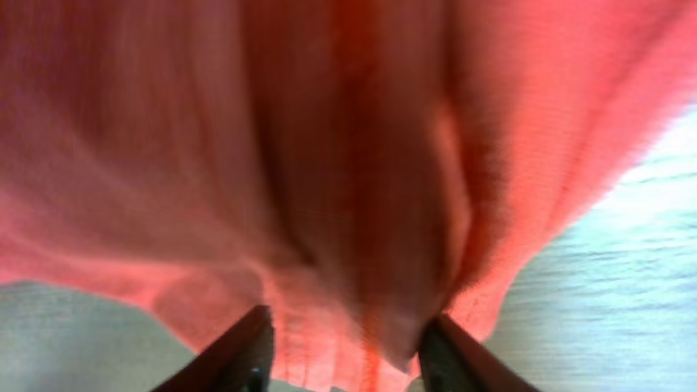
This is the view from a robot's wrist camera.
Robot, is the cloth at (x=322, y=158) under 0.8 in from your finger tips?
No
